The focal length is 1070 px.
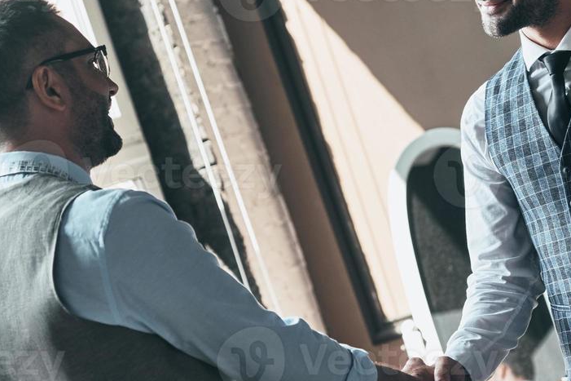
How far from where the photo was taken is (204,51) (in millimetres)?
3735

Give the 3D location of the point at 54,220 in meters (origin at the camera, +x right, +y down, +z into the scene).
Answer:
(-0.31, 0.04, 1.46)

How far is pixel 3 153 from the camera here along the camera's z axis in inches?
62.9

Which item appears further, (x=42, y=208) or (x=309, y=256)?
(x=309, y=256)

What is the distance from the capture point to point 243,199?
146 inches

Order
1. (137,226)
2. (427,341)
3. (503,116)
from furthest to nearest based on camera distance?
(427,341) → (503,116) → (137,226)

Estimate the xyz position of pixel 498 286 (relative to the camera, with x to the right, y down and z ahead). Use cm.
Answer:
(37, 17, 186)

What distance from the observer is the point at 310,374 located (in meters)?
1.58

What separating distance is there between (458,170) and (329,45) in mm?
647

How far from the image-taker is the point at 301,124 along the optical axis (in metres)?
3.78

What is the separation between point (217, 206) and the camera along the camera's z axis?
3.70 meters

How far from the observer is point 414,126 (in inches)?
139

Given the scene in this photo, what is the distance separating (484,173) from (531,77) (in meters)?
0.19

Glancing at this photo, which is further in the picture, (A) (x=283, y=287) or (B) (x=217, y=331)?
(A) (x=283, y=287)

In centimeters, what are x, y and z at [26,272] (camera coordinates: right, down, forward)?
(-35, 11, 147)

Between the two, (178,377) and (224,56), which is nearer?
(178,377)

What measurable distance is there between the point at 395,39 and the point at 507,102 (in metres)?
1.84

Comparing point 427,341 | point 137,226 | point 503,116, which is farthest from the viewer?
point 427,341

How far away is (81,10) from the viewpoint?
369 centimetres

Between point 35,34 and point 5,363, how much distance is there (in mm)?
490

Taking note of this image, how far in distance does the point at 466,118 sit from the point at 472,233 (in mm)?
206

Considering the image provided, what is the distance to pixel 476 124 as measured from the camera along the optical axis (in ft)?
5.85

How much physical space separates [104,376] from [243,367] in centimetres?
19
